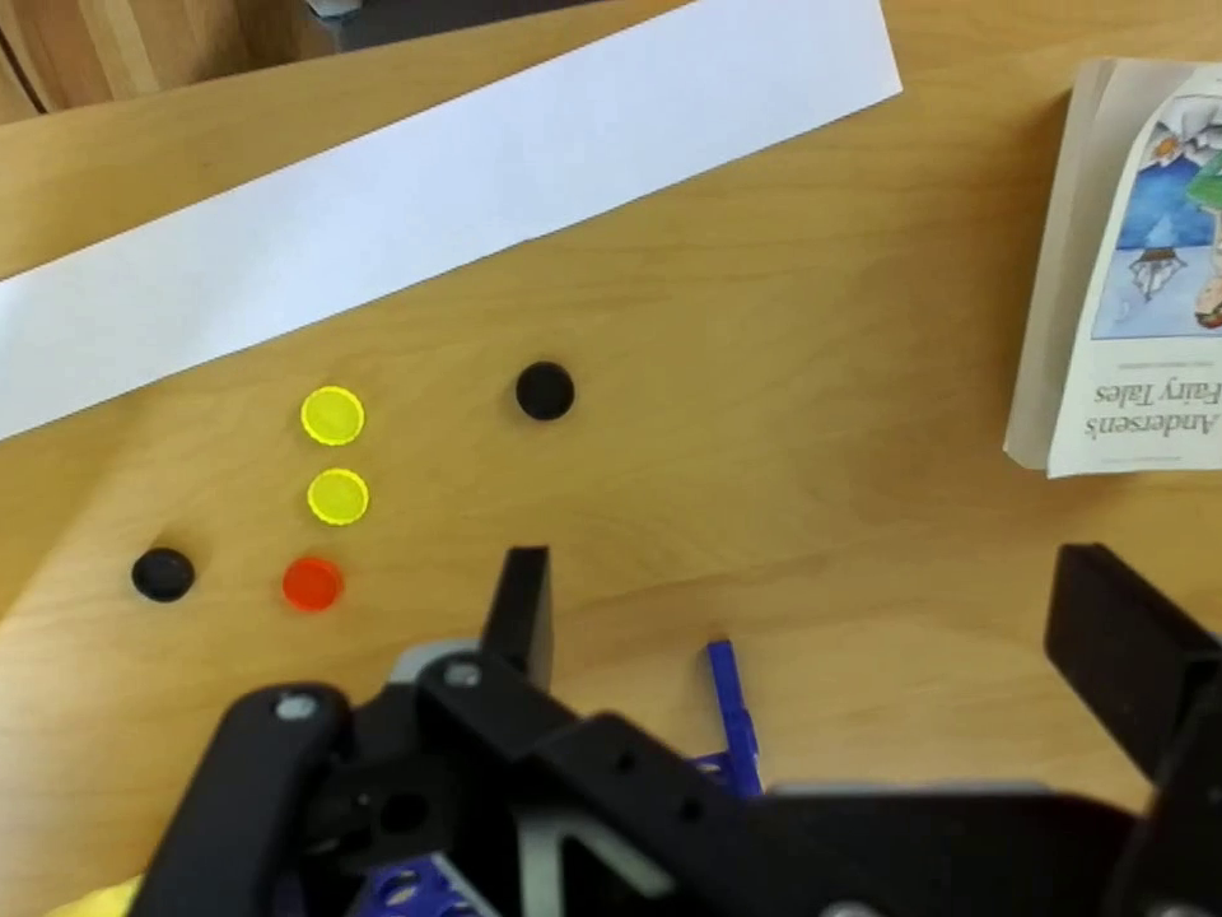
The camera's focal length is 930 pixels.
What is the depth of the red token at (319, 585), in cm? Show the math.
True span ≈ 3.6 cm
Edges: (281, 585), (344, 585)
Apparent span = 344 − 281 = 63 px
Distance from the camera = focal length × true span ÷ apparent span = 930 × 3.6 ÷ 63 = 53.1 cm
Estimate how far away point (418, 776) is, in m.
0.112
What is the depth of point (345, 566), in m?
0.543
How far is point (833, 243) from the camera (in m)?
0.496
